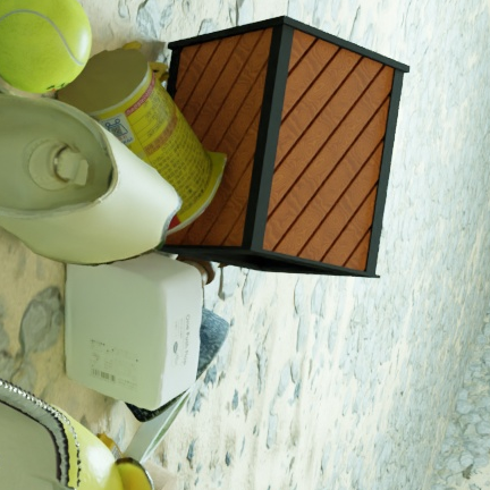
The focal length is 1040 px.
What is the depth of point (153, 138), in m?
0.699
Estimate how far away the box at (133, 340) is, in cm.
81.0
